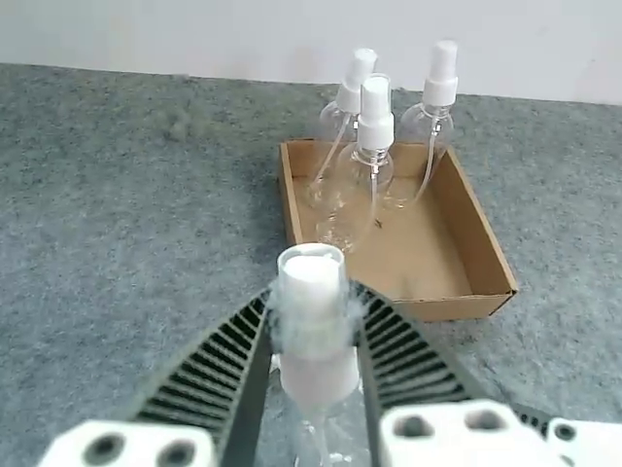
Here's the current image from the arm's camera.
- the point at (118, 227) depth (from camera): 39.3 centimeters.
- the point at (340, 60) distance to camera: 54.8 centimeters.
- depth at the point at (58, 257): 36.9 centimeters.
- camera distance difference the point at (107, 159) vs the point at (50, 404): 13.0 centimeters.
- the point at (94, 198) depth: 40.7 centimeters.
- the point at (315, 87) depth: 53.6 centimeters.
